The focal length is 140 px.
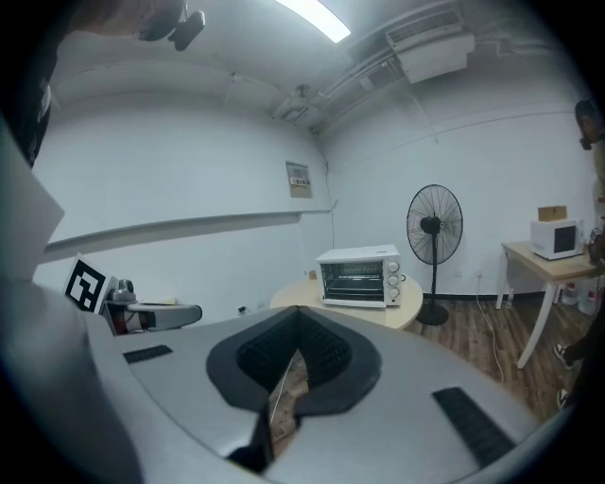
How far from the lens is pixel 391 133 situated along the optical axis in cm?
156.8

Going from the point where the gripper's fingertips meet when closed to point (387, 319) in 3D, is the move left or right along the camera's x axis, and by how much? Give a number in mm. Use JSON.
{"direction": "right", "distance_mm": 392}

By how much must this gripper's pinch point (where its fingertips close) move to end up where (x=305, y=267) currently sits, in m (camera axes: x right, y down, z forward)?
(0.083, 0.396, 2.093)

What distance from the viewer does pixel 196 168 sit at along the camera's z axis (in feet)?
3.929

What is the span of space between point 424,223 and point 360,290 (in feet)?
3.876

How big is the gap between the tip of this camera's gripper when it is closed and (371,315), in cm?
66.7

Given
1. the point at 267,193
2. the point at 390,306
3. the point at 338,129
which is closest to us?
the point at 390,306

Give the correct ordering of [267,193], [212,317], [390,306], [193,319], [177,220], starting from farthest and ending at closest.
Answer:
1. [267,193]
2. [212,317]
3. [177,220]
4. [390,306]
5. [193,319]

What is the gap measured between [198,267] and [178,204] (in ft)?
2.183

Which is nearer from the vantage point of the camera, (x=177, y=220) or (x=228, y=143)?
(x=177, y=220)

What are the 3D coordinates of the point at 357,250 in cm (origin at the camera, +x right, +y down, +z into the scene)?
(32.7, 6.7, 78.7)

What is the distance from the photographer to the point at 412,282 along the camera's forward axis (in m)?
0.787

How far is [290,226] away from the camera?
6.946 ft

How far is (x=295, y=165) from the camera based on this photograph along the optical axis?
2085 millimetres

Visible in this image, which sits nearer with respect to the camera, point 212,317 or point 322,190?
point 212,317

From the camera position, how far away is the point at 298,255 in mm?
2156

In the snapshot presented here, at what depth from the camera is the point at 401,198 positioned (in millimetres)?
1680

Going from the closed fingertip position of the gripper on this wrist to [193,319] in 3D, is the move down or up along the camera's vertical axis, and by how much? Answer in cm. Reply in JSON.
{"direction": "down", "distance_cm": 6.0}

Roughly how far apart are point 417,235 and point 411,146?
1.237 meters

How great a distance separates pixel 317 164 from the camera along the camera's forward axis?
2.390 m

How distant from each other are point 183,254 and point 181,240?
0.487 feet

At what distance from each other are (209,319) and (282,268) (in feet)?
3.616

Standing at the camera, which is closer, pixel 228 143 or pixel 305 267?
pixel 228 143

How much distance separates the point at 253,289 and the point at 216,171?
1.447 metres

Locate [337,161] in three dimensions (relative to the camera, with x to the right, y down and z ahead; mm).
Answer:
(661, -1397, 2320)

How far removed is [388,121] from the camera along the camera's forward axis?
60.79 inches

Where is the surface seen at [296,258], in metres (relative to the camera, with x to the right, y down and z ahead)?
(-0.069, 0.290, 2.130)
